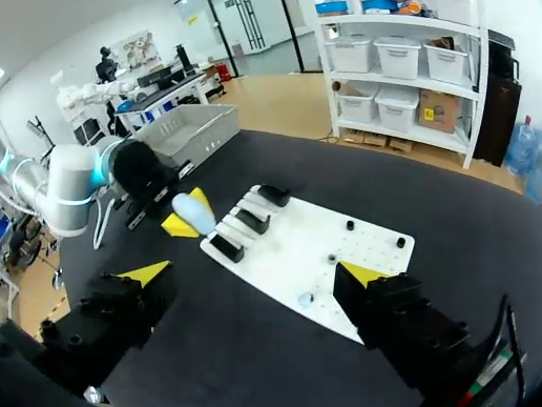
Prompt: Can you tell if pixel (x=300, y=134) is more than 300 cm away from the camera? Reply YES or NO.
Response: NO

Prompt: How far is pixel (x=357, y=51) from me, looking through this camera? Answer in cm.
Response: 109.3 cm, roughly.

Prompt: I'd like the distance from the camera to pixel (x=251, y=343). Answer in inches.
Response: The depth is 9.3 in.

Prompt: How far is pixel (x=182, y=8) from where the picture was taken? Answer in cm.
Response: It's about 309.7 cm away.

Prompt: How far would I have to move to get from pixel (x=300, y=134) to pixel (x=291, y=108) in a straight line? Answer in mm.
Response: ~610 mm

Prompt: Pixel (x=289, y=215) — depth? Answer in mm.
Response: I'd estimate 353 mm.

